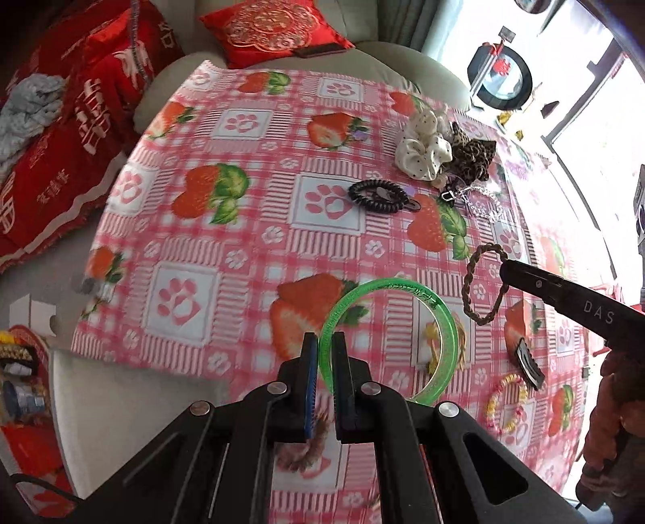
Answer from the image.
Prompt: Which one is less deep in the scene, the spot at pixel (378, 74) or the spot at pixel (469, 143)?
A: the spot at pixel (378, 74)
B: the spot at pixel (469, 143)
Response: B

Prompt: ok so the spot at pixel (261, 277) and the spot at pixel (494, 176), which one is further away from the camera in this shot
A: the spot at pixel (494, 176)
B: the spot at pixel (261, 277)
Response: A

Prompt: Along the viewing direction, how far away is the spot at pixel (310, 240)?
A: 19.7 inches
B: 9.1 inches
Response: B

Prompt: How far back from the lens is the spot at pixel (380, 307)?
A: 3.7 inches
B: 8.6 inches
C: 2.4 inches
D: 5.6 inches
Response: B

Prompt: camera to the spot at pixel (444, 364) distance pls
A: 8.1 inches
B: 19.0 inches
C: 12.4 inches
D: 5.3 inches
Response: D

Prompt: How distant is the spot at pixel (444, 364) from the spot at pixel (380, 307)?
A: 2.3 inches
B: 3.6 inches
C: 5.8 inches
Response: B

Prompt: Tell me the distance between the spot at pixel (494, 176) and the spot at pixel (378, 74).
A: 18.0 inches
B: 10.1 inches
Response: A

